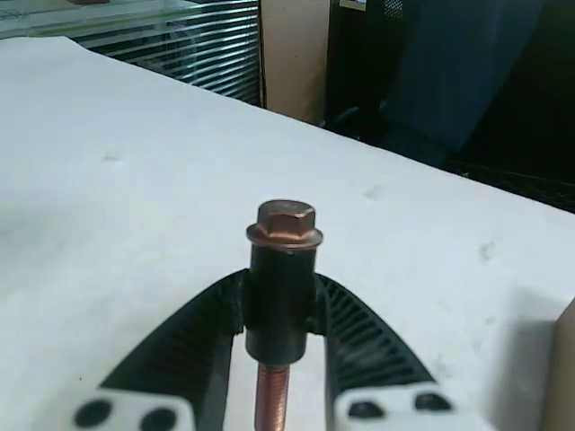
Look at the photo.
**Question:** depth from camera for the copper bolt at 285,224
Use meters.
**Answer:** 0.122 meters

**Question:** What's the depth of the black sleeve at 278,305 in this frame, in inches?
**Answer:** 4.9 inches

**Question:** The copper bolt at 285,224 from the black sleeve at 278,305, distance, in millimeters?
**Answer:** 25 millimeters

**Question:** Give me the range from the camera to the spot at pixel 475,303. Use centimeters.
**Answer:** 28.5 centimeters

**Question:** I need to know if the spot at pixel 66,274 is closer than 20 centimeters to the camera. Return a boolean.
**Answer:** False

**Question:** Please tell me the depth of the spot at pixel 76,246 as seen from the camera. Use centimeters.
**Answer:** 29.8 centimeters

